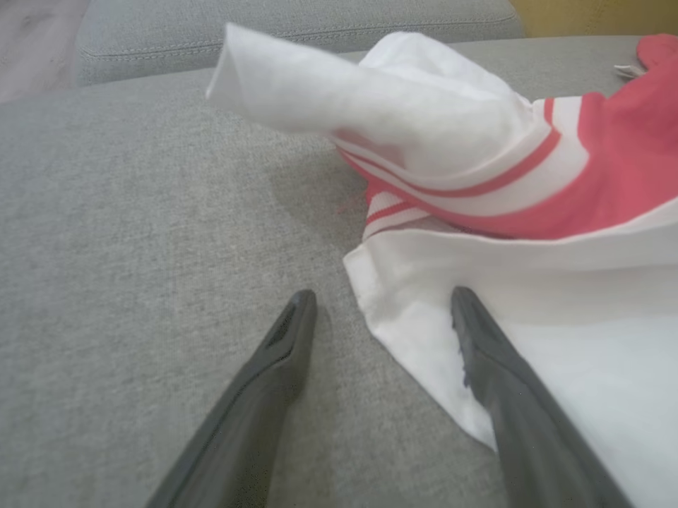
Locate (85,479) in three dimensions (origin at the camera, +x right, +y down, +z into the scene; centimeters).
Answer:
(-6.3, 5.6, 8.8)

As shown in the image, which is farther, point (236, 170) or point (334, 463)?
point (236, 170)

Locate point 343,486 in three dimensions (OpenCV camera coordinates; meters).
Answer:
(0.001, 0.058, 0.083)

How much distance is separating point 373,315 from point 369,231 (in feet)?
0.102

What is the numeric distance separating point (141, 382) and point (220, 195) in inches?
3.06

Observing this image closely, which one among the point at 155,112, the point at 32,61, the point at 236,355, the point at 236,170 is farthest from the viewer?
the point at 32,61

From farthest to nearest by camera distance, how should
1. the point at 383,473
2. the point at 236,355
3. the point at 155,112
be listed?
the point at 155,112 → the point at 236,355 → the point at 383,473

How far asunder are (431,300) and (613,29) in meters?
0.554

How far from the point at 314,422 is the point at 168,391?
0.138ft

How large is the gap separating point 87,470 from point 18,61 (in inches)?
65.89

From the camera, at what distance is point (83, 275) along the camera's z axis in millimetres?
129

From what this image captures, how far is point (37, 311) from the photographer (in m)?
0.121

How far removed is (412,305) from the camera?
0.106 metres

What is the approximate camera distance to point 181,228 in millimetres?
140

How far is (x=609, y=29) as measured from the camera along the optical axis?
415 mm

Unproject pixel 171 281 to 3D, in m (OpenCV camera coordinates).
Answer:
(-0.056, 0.010, 0.124)

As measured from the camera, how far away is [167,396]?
9.9 centimetres

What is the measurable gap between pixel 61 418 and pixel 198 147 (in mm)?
123

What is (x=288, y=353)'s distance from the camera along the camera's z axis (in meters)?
0.082

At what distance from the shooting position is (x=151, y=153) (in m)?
0.176

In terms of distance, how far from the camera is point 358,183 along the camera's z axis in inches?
5.85

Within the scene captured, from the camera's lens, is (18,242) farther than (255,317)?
Yes

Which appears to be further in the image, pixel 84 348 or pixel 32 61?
pixel 32 61
